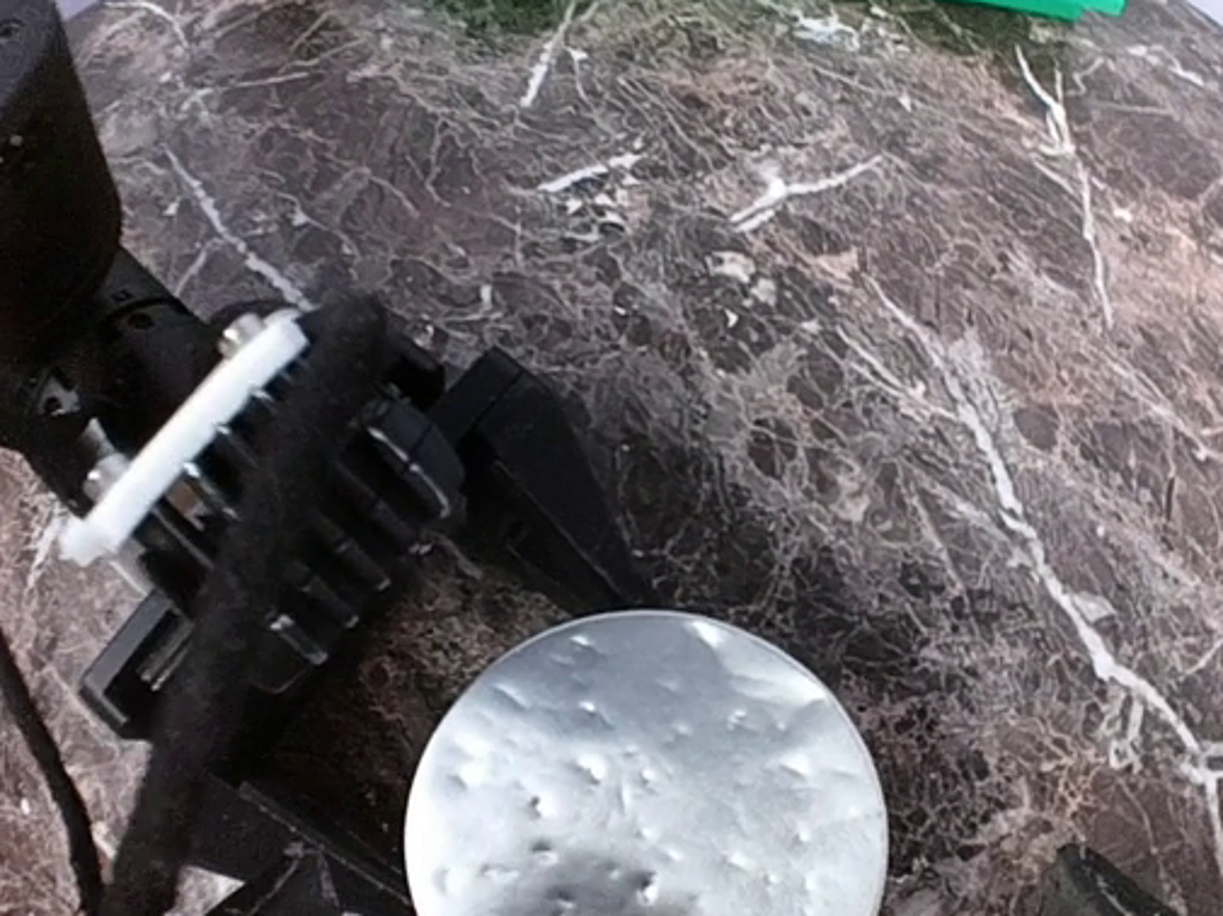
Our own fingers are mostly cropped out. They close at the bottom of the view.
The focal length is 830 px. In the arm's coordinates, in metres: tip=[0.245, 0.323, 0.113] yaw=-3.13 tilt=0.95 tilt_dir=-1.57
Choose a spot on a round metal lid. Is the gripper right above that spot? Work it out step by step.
Round metal lid: at (645, 815)
Spot straight below the gripper: (684, 904)
Error right in the picture ~ -0.006 m
Error up in the picture ~ 0.015 m
Picture right, in the arm's axes = (cos(yaw), sin(yaw)) = (cos(-3.13), sin(-3.13)) = (-1.000, -0.012)
Picture up, in the arm's axes = (-sin(yaw), cos(yaw)) = (0.012, -1.000)
Move = error right * picture right + error up * picture up = -0.006 * (-1.000, -0.012) + 0.015 * (0.012, -1.000) = (0.006, -0.015) m
New position = tip + move = (0.245, 0.323) + (0.006, -0.015) = (0.251, 0.308) m
Distance to move = sqrt(0.006**2 + (-0.015)**2) = 0.016 m
Lined up (within 0.02 m)? 0.016 < 0.02, so yes
